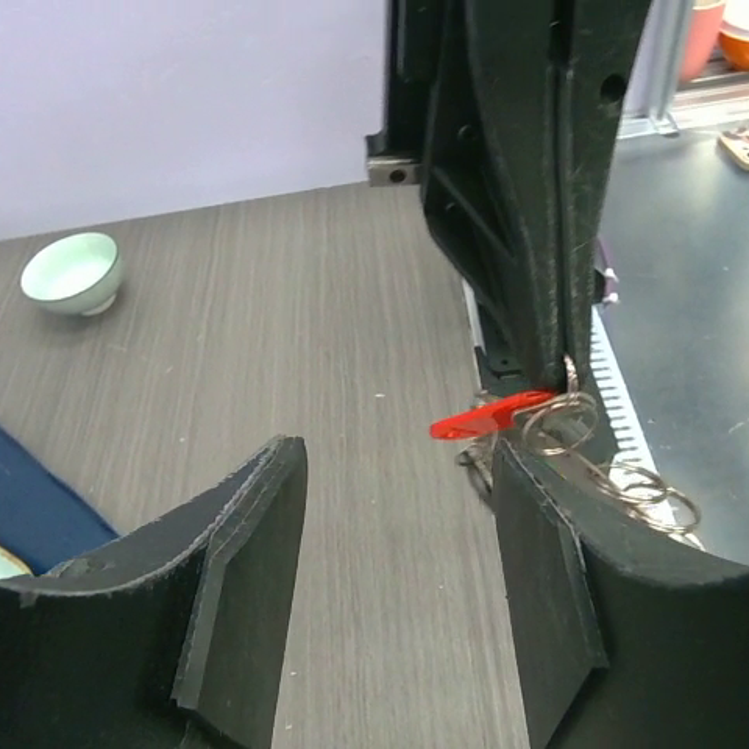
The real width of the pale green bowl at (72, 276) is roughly 11.4 cm.
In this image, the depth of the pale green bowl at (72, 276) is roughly 70.6 cm.
